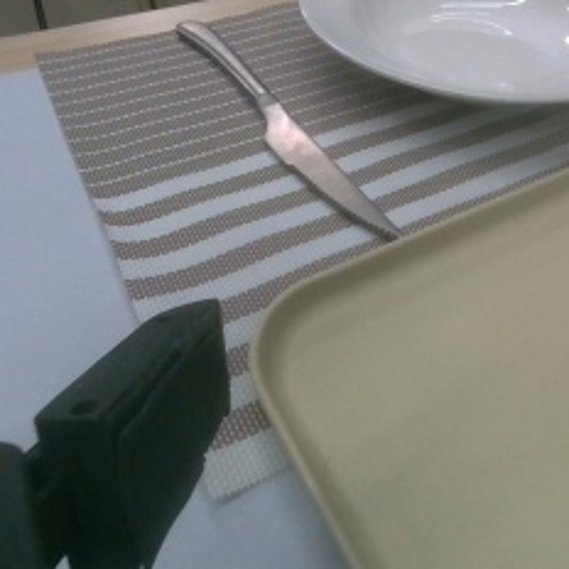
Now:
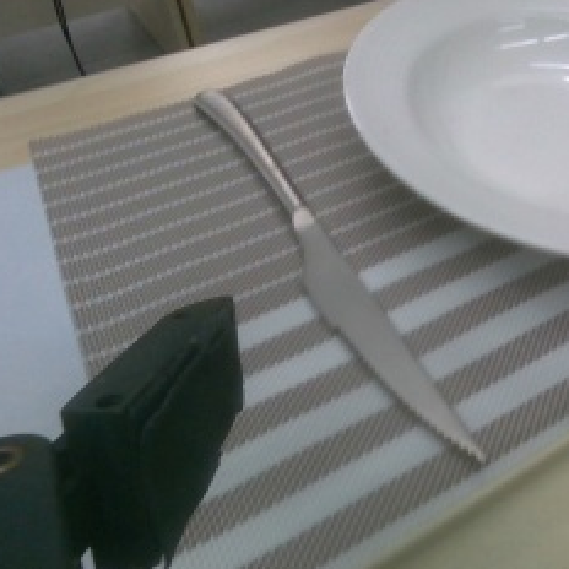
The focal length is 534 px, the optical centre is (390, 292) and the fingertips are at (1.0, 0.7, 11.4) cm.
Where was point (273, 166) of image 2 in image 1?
[244, 71]
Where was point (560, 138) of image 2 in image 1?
[470, 53]
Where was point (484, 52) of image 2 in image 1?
out of view
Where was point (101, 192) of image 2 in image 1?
[99, 87]
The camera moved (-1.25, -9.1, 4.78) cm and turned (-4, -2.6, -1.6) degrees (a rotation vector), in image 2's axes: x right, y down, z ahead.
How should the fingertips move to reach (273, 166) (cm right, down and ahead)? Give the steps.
Match in image 1: (244, 71)
Lens distortion: small
Corrected for the turn = (244, 71) rotated by (4, 2.6, 1.6) degrees = (272, 25)
Parallax in y = 25 − 166 = -141 px
Pixels from centre = 25 − 292 = -267 px
Depth = (focal length × move down − pixels from centre × move ahead) ÷ parallax = (534 × (-9.1) − (-267) × 4.78) ÷ (-141) = (-4859.4 − (-1276.26)) ÷ (-141) = -3583.14 ÷ (-141) = 25.4 cm
Right of the camera = (x − centre x) × depth ÷ focal length = (273 − 390) × 25.4 ÷ 534 = -5.6 cm
Down from the camera = (y − centre y) × depth ÷ focal length = (166 − 292) × 25.4 ÷ 534 = -6.0 cm
From the fingertips = (right, down, depth) − fingertips = (-5.6, -6.0, 25.4) − (1.0, 0.7, 11.4) = (-6.6, -6.7, 14.0) cm
Would closing now pinch that exact spot? no
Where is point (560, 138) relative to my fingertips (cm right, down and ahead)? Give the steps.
Match in image 1: (470, 53)
Lens distortion: small
Corrected for the turn = (470, 53) rotated by (4, 2.6, 1.6) degrees = (506, 7)
Parallax in y = 7 − 138 = -131 px
Pixels from centre = 7 − 292 = -285 px
Depth = (focal length × move down − pixels from centre × move ahead) ÷ parallax = (534 × (-9.1) − (-285) × 4.78) ÷ (-131) = (-4859.4 − (-1362.3)) ÷ (-131) = -3497.1 ÷ (-131) = 26.7 cm
Right of the camera = (x − centre x) × depth ÷ focal length = (560 − 390) × 26.7 ÷ 534 = 8.5 cm
Down from the camera = (y − centre y) × depth ÷ focal length = (138 − 292) × 26.7 ÷ 534 = -7.7 cm
From the fingertips = (right, down, depth) − fingertips = (8.5, -7.7, 26.7) − (1.0, 0.7, 11.4) = (7.5, -8.4, 15.3) cm
Would closing now pinch that exact spot? no
